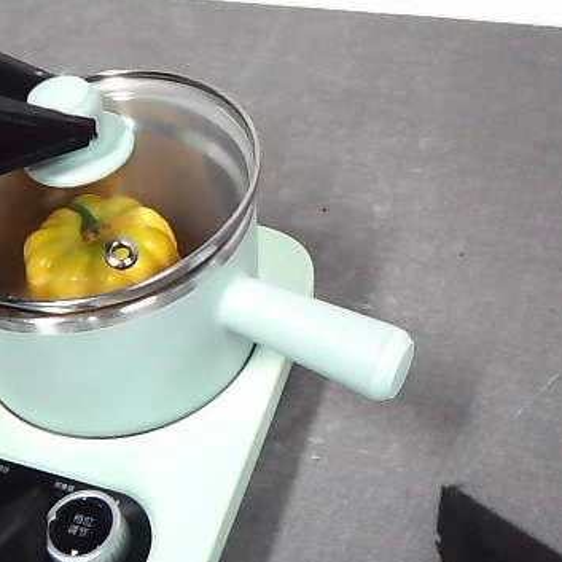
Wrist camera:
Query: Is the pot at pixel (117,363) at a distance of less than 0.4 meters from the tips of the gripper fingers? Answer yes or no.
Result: Yes
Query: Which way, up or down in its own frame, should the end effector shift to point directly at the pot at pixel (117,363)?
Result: Down
